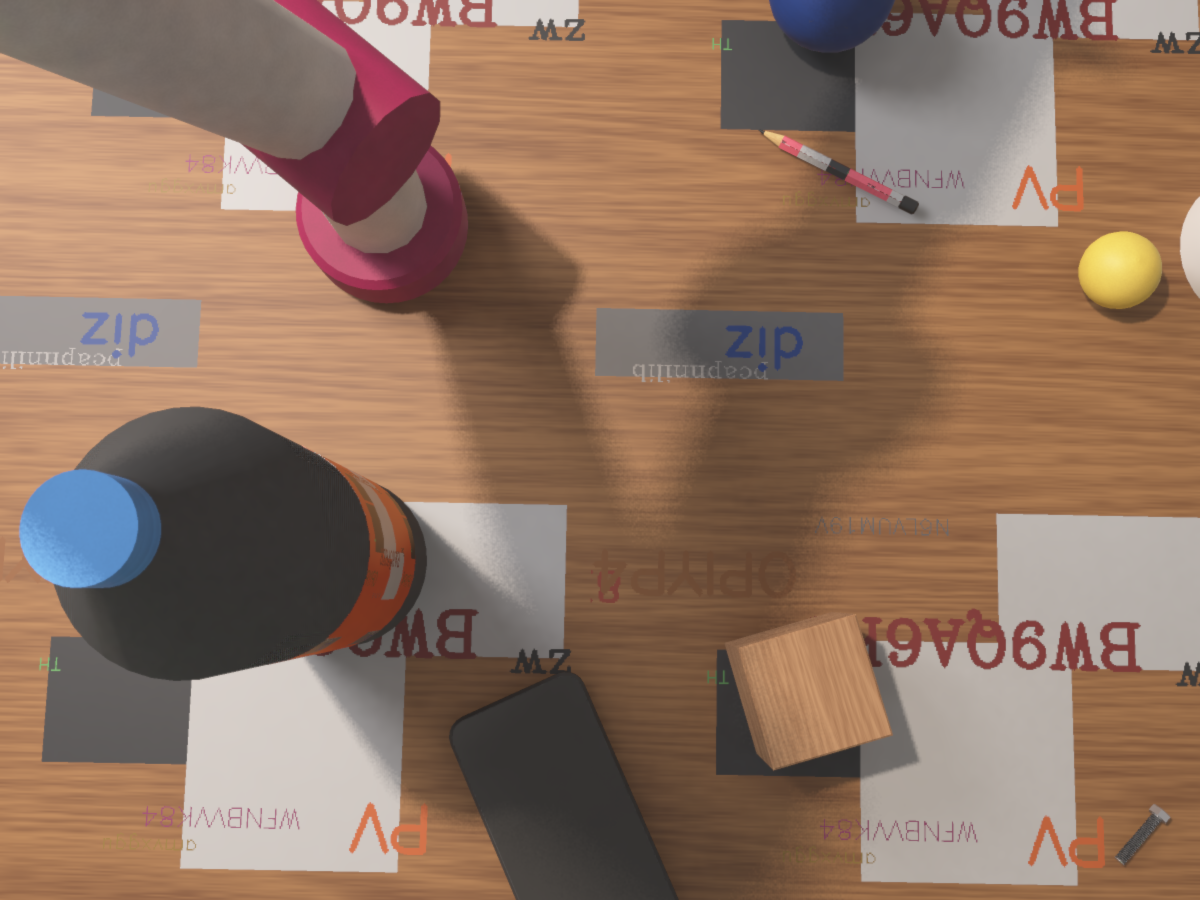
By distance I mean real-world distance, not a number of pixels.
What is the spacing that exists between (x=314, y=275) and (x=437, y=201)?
0.274 feet

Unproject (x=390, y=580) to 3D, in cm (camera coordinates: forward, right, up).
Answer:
(50.3, -9.1, -5.7)

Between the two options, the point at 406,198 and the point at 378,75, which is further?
the point at 406,198

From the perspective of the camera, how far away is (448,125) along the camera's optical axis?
2.074 ft

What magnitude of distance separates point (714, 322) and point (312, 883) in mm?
354

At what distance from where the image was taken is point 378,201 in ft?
1.603

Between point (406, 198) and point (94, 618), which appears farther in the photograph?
point (406, 198)

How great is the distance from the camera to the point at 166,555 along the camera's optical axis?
31.6cm

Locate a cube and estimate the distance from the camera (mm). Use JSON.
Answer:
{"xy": [808, 689], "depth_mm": 539}

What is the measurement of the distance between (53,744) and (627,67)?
467 mm

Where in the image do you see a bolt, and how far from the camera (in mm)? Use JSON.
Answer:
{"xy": [1142, 833], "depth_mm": 582}

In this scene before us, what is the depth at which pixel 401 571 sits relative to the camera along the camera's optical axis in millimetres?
526

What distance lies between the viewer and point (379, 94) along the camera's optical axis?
0.440 m

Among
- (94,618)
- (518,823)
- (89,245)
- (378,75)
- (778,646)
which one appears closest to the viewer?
(94,618)

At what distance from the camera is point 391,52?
0.637 meters

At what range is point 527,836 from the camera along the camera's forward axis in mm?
579

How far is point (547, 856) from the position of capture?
1.895 ft

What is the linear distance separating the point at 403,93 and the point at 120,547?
0.737 ft

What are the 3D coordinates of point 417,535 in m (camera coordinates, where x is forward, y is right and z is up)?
(0.582, -0.092, -0.043)
